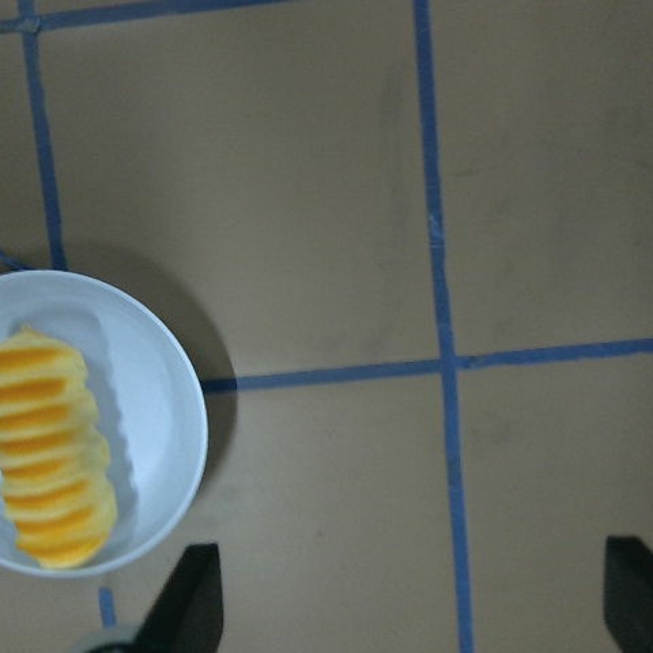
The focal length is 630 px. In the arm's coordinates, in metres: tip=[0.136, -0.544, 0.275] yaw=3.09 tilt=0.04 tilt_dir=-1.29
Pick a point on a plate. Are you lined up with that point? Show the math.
Plate: at (143, 381)
Spot straight below the gripper: (388, 384)
Gap right in the picture: about -0.174 m
Gap up in the picture: about 0.006 m
Picture right, in the arm's axes = (cos(yaw), sin(yaw)) = (cos(3.09), sin(3.09)) = (-0.999, 0.052)
Picture up, in the arm's axes = (-sin(yaw), cos(yaw)) = (-0.052, -0.999)
Move = gap right * picture right + gap up * picture up = -0.174 * (-0.999, 0.052) + 0.006 * (-0.052, -0.999) = (0.174, -0.015) m
New position = tip + move = (0.136, -0.544) + (0.174, -0.015) = (0.310, -0.559) m
Length of the move = sqrt(0.174^2 + (-0.015)^2) = 0.175 m
Lined up (within 0.02 m)? 0.175 >= 0.02, so no
